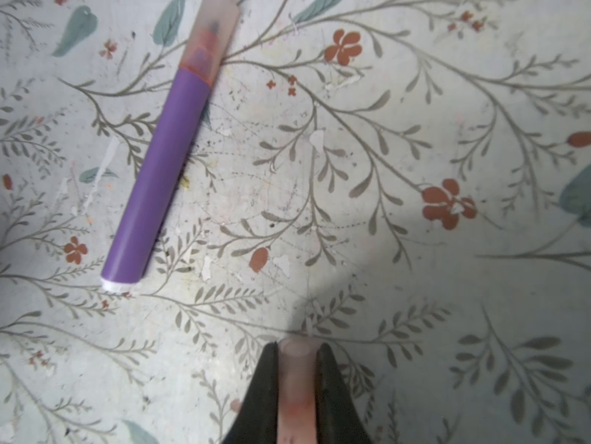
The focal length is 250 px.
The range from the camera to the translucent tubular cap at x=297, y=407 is 0.064 meters.
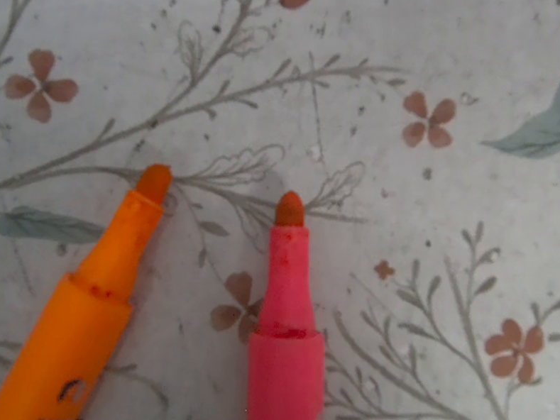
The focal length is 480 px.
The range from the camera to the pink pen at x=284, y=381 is 0.085 meters.
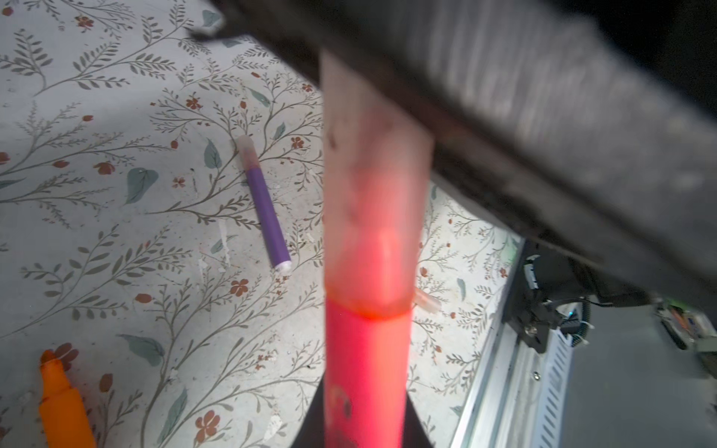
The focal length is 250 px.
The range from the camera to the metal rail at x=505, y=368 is 0.301 meters.
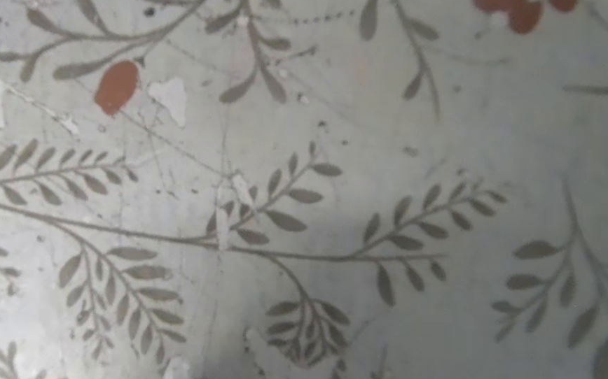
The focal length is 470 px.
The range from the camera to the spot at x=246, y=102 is 0.093 meters.
